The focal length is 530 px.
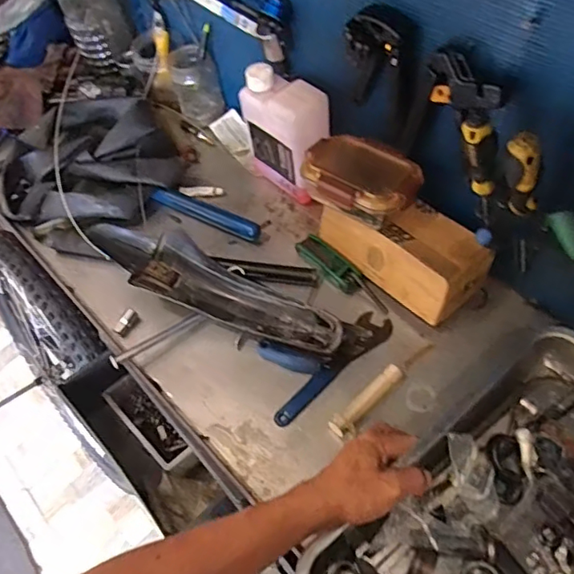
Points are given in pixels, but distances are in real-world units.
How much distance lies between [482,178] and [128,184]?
515 mm

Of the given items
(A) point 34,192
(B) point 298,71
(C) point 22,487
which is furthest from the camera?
(C) point 22,487

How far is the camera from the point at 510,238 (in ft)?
2.055

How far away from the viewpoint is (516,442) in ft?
1.792

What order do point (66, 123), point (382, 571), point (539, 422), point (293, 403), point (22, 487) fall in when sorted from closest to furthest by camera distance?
1. point (382, 571)
2. point (539, 422)
3. point (293, 403)
4. point (66, 123)
5. point (22, 487)

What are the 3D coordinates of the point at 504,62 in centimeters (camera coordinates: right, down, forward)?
(21.1, -21.8, 51.8)

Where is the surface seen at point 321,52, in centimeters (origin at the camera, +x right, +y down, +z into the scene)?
(4.4, -30.0, 68.5)

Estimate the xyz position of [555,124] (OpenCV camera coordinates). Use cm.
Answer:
(26.6, -16.0, 52.8)

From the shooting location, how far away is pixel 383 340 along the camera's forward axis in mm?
684

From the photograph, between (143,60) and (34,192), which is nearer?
(34,192)

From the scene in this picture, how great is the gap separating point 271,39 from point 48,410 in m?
1.270

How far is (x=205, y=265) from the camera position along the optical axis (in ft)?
2.382

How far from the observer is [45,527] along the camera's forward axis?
1409 mm

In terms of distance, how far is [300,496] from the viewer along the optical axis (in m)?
0.461

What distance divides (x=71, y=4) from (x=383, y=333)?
30.94 inches

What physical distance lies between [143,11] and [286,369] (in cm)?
71.0

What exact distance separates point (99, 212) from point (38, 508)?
1036 millimetres

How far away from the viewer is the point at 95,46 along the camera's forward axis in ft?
3.184

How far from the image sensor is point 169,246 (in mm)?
739

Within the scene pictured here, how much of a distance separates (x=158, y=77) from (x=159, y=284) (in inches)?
16.19

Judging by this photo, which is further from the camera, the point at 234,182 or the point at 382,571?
the point at 234,182

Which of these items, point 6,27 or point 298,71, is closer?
point 298,71

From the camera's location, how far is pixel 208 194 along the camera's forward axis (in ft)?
2.769
